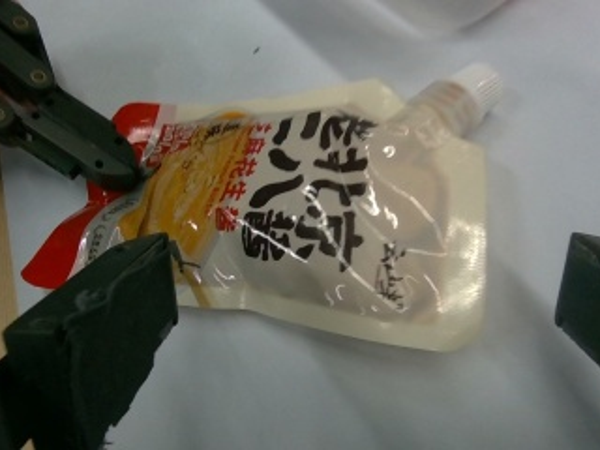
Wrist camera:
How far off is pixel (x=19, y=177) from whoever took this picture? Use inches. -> 8.1 inches
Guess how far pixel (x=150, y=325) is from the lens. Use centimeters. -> 7.9 centimeters
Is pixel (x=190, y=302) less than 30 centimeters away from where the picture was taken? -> Yes
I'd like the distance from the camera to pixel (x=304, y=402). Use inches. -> 4.5 inches
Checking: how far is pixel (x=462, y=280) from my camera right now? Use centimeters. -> 10.6 centimeters
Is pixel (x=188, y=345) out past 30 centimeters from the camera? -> No
